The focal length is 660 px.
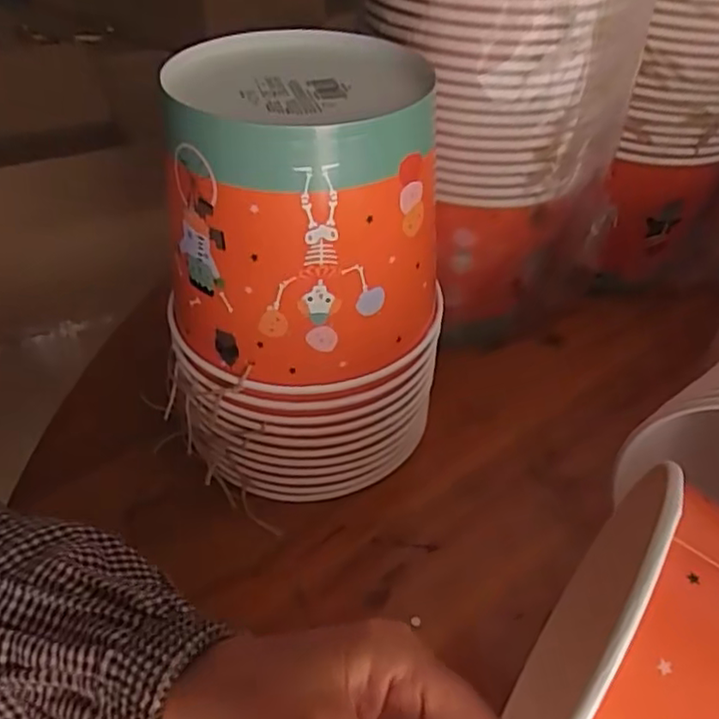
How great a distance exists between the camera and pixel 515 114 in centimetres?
38.1

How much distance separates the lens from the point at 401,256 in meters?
0.324

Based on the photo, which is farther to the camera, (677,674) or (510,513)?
(510,513)

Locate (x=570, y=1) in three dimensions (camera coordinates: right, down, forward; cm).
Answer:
(11.0, -18.7, 34.6)

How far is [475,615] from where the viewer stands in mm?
361

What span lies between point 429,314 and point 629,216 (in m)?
0.253

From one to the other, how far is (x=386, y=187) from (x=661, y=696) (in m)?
0.216

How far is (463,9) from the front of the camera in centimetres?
34.7

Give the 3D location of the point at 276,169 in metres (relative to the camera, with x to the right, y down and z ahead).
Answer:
(-0.034, -0.079, 0.275)

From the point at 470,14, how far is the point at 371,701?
0.324 metres

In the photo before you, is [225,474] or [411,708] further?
[225,474]

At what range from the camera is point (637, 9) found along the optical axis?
0.373 m

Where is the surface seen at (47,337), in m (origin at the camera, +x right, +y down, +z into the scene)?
(-0.370, -0.026, 0.785)

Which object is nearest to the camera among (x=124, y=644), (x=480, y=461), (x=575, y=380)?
(x=124, y=644)

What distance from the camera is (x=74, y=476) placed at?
0.416 meters

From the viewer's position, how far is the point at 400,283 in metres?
0.332

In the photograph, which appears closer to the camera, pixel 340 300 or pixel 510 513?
pixel 340 300

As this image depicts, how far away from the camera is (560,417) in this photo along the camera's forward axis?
0.476 meters

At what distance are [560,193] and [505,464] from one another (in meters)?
0.179

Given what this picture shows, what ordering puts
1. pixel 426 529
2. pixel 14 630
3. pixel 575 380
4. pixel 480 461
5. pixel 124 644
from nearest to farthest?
pixel 124 644
pixel 14 630
pixel 426 529
pixel 480 461
pixel 575 380

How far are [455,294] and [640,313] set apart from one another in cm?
18.9

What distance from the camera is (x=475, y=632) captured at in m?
0.355

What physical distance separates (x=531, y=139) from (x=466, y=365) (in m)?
0.171
